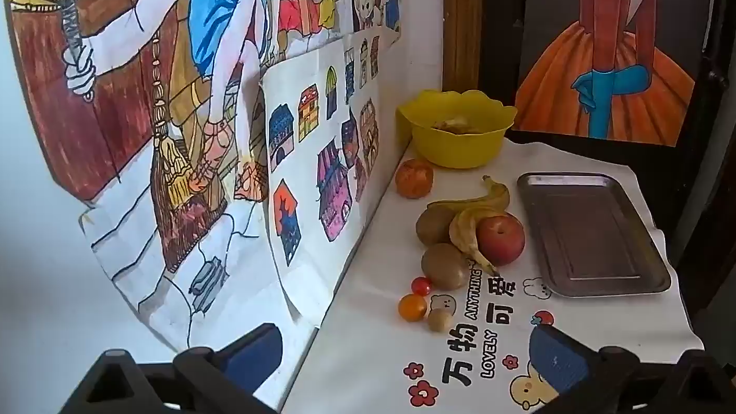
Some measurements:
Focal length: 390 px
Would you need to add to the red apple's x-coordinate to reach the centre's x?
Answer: no
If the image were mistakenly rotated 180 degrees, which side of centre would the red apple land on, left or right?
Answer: left
